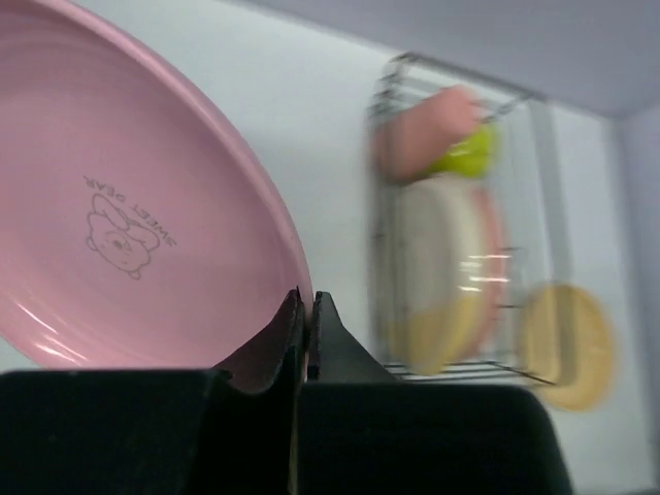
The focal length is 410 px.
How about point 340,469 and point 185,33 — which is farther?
point 185,33

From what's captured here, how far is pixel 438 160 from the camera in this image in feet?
1.707

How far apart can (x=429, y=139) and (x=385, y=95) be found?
5.64 inches

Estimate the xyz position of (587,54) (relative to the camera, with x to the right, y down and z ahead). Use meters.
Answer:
(0.414, -0.314, 0.639)

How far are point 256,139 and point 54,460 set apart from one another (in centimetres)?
51.0

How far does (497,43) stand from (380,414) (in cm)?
72.5

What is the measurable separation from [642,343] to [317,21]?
76.9 centimetres

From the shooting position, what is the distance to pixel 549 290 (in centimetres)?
64.3

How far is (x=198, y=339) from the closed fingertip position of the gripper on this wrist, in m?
0.063

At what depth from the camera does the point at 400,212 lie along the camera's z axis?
47.5 cm

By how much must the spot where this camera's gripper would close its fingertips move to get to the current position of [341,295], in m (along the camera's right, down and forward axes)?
(0.023, 0.040, 0.365)

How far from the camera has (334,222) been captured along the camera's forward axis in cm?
52.7

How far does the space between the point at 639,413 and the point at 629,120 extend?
0.557 meters

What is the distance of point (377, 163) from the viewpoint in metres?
0.563

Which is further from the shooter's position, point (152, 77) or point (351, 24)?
point (351, 24)

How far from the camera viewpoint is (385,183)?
0.563 metres

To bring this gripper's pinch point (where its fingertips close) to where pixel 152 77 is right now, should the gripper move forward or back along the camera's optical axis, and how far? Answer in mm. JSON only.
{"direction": "back", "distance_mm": 35}

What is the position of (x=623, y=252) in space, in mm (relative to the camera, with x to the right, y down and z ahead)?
(538, 4, 729)

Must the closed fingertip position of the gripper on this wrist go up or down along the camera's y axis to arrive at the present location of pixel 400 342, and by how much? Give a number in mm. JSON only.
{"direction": "down", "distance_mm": 87}

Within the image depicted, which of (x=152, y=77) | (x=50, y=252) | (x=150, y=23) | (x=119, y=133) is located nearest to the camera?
(x=152, y=77)

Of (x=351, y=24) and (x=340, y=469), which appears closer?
(x=340, y=469)

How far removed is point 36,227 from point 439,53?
64.4 centimetres

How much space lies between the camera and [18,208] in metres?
0.164

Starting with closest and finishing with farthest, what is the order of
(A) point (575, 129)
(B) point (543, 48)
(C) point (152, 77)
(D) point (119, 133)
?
(C) point (152, 77)
(D) point (119, 133)
(B) point (543, 48)
(A) point (575, 129)

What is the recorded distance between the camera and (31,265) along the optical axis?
177mm

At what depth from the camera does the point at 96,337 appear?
189mm

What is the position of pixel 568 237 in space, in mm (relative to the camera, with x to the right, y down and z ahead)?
(409, -21, 682)
